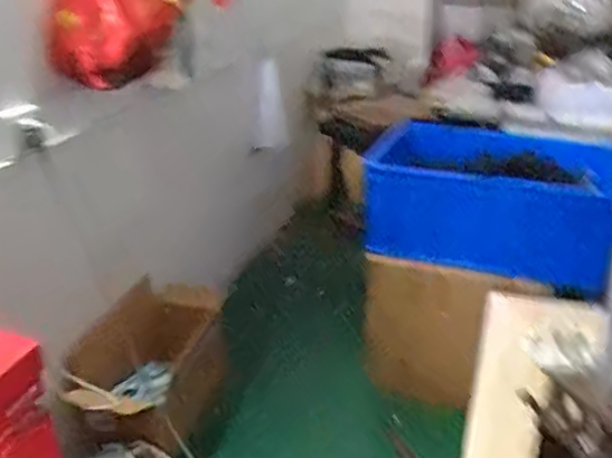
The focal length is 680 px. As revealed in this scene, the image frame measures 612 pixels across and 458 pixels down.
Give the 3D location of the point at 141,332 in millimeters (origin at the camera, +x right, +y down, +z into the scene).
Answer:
(-401, 252, 1662)

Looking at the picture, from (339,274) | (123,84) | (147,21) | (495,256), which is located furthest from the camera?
(339,274)

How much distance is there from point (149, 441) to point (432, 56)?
6.252ft

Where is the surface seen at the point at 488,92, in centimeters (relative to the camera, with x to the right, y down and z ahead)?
(50.2, -37.7, 184.9)

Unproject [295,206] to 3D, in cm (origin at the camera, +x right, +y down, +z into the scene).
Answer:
(-4.0, -9.1, 269.3)

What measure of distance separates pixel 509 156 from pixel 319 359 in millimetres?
716

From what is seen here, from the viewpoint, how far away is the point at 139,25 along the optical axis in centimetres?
135.0

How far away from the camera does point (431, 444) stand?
154.1 cm

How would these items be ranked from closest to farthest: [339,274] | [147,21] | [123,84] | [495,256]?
[147,21] → [123,84] → [495,256] → [339,274]

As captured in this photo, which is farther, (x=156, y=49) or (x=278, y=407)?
(x=278, y=407)

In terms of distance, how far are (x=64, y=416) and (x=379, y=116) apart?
5.439ft

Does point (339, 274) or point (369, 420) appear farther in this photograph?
point (339, 274)

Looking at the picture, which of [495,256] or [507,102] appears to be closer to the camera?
[495,256]

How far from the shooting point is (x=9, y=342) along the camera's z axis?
1132mm

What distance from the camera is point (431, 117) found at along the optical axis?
1710 mm

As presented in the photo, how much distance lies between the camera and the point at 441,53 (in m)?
2.801

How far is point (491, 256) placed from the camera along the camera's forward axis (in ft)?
5.385

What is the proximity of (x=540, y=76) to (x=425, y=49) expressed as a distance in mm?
972

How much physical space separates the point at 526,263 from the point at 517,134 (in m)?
0.342

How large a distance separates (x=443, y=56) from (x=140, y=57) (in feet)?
5.518

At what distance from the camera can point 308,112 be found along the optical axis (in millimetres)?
2430

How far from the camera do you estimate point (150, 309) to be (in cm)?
164.2

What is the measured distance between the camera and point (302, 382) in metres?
1.662
